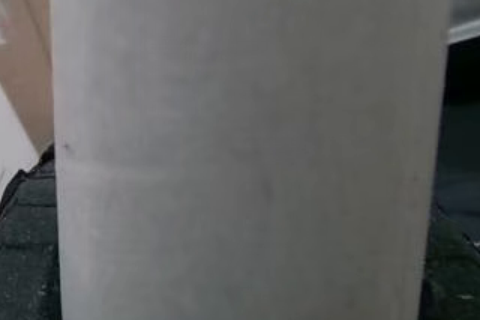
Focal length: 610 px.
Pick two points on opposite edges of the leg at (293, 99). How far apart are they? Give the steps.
Physical span ~ 3.7 cm
Opposite edges: (56, 99), (441, 99)
Span in pixels = 441 - 56 = 385 px
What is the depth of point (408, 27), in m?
0.055
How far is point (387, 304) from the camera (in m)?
0.057
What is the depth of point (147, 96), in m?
0.054
